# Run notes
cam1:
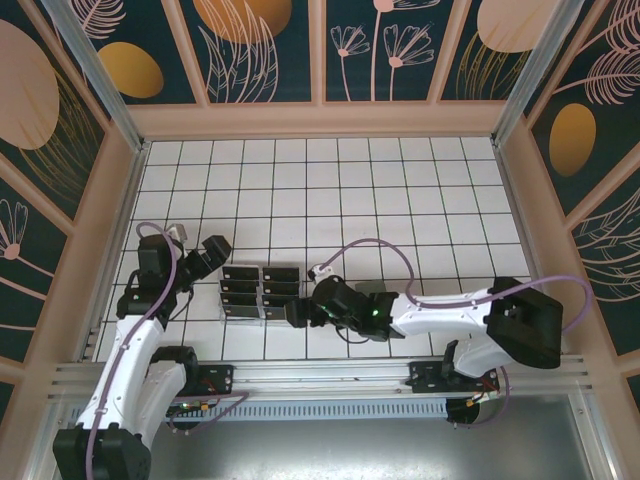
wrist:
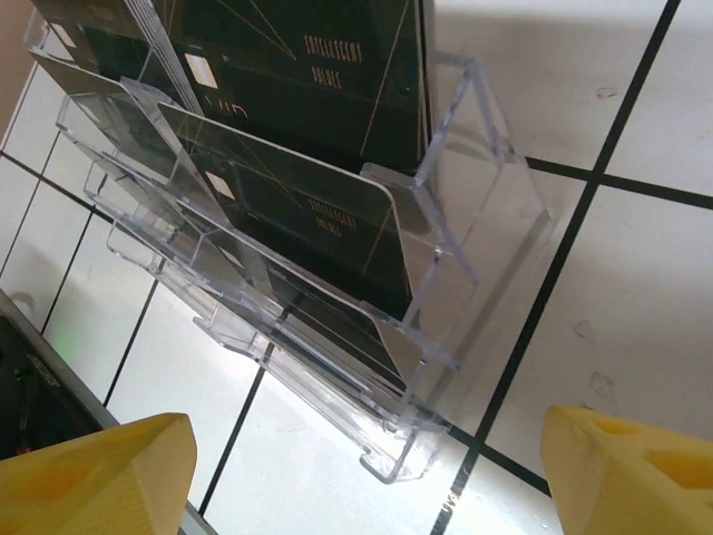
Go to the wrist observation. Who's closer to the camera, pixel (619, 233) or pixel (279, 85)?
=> Pixel (279, 85).
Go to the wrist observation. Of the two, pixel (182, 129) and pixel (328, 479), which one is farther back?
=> Pixel (328, 479).
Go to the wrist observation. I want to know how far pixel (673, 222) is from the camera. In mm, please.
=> Around 135 mm.
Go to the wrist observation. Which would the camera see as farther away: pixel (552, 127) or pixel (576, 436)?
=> Pixel (552, 127).
